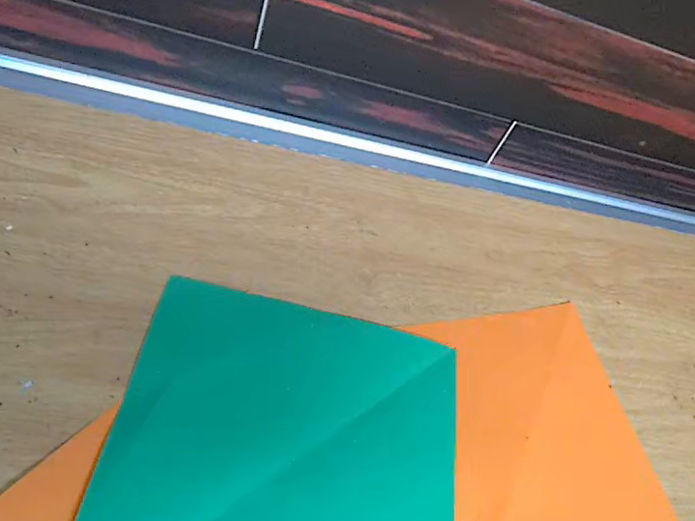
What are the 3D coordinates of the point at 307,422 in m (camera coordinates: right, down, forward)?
(-0.019, 0.089, 0.395)

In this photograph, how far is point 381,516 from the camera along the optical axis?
0.374 metres

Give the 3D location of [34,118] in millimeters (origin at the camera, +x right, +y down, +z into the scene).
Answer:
(-198, -88, 473)

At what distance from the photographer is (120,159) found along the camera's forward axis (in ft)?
1.549

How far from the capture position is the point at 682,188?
2.070ft

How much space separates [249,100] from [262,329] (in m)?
0.208

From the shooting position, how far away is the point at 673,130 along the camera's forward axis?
57.0cm

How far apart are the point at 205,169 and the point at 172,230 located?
57 mm

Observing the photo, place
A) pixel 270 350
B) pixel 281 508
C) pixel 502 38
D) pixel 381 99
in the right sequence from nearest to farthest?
pixel 281 508 → pixel 270 350 → pixel 502 38 → pixel 381 99

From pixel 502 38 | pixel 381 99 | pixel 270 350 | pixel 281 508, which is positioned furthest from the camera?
pixel 381 99

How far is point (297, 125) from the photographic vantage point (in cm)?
54.8

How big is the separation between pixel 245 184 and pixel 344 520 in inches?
9.17

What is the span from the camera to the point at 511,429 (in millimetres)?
427

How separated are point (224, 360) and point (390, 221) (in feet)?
0.549

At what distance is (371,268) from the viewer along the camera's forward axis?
1.558 feet

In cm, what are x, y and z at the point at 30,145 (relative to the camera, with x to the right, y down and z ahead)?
(-19.5, -7.0, 46.1)

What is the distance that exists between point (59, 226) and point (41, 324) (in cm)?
6.5

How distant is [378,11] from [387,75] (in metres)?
0.057

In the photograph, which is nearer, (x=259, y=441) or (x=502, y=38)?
(x=259, y=441)

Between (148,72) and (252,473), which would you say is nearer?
(252,473)

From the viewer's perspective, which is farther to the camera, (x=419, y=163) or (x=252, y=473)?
(x=419, y=163)

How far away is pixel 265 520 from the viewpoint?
0.358 m

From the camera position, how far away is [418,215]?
51.8cm
